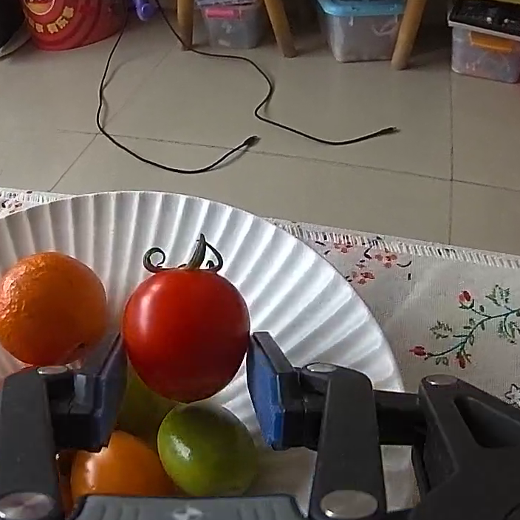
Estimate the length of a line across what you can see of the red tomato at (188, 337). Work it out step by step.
True size ≈ 3.4 cm
Endpoints: (170, 268), (204, 398)
Size in pixels = √((204 − 170)² + (398 − 268)²) = 134 px
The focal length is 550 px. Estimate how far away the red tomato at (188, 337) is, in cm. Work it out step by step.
Depth = focal length × true size / size in pixels = 550 × 3.4 / 134 = 14.0 cm
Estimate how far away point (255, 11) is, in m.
1.01
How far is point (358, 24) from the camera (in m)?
0.93
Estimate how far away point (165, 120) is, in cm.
93.3
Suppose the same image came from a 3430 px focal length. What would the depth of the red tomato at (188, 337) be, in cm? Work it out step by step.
Depth = focal length × true size / size in pixels = 3430 × 3.4 / 134 = 87.0 cm
